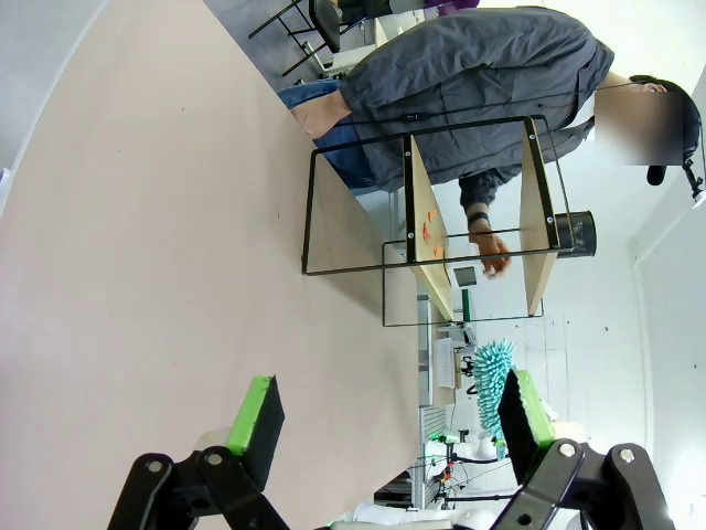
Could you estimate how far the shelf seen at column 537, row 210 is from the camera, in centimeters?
Along the camera's viewing axis, the shelf seen at column 537, row 210 is 49.0 centimetres out.

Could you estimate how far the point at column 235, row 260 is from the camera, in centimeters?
Along the camera's viewing axis, the point at column 235, row 260 is 40.6 centimetres out.

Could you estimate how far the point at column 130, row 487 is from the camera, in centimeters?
Along the camera's viewing axis, the point at column 130, row 487 is 8.0 centimetres out.

